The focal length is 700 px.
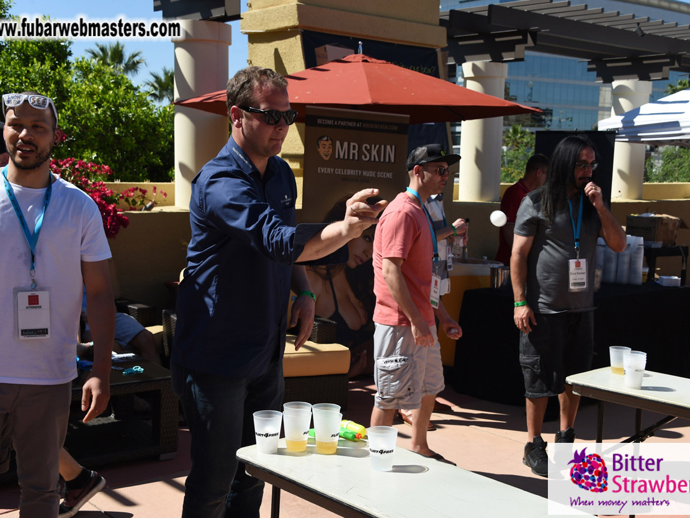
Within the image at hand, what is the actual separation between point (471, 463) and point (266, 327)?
8.63ft

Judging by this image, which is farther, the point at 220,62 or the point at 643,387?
the point at 220,62

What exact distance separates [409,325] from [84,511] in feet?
6.62

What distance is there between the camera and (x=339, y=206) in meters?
6.32

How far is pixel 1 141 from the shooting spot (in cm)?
412

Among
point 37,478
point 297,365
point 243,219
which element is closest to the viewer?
point 243,219

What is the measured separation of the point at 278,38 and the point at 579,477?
517 centimetres

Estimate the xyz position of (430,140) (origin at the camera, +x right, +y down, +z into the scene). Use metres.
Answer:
(1.00, -1.40, 8.21)

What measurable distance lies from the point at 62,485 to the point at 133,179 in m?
14.8

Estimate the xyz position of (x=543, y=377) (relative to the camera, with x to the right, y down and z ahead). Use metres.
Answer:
(1.24, 0.74, 4.36)

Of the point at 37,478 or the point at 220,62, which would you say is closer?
the point at 37,478

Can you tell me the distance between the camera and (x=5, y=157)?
12.6 feet

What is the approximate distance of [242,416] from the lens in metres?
2.56

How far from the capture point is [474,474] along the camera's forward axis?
231cm

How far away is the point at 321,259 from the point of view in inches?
88.3

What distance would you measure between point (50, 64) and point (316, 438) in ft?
63.7

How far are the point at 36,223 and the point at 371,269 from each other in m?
4.40

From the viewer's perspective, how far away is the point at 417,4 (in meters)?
8.04

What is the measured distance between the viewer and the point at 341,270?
6512 millimetres

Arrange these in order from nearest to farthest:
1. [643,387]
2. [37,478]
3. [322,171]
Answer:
[37,478] < [643,387] < [322,171]

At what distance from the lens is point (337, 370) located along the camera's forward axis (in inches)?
211

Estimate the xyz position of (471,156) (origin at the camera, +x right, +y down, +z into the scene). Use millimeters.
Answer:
(1981, -1603, 10889)

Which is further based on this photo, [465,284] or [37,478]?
[465,284]
